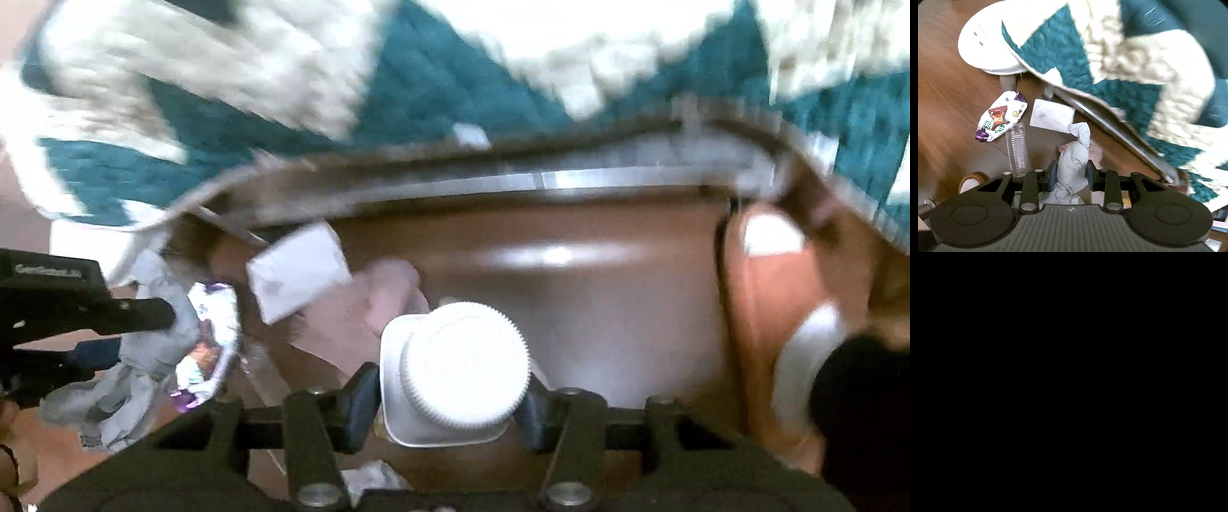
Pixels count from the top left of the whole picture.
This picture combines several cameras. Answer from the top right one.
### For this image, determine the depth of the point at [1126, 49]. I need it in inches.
About 5.2in.

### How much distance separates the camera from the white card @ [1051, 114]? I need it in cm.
About 42.7cm.

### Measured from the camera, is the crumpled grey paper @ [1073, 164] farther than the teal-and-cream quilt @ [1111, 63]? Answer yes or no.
No.

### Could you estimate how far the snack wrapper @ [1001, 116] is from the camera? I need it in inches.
About 14.7in.

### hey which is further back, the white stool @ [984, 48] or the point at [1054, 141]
The point at [1054, 141].

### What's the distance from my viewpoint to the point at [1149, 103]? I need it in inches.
About 7.0in.

